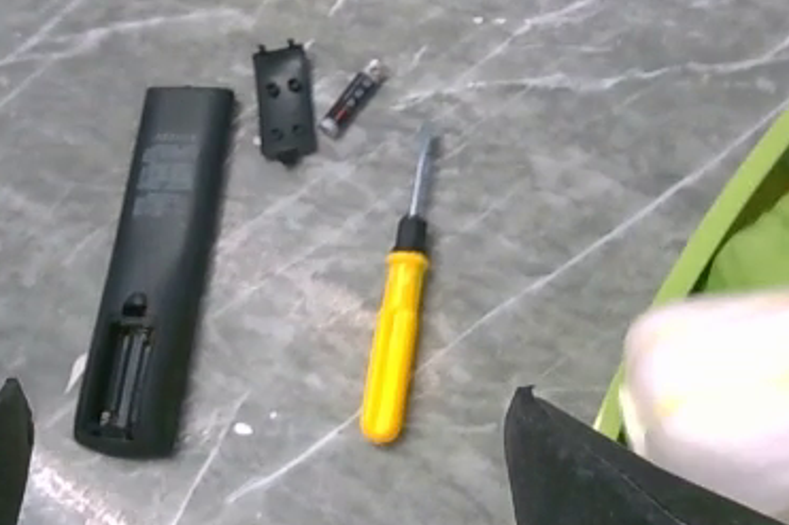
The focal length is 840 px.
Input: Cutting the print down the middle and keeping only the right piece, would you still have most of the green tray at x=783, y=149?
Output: Yes.
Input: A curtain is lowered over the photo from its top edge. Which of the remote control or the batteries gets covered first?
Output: The batteries.
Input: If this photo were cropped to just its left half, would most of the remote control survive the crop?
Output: Yes.
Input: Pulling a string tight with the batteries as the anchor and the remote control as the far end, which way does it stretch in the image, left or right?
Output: Left.
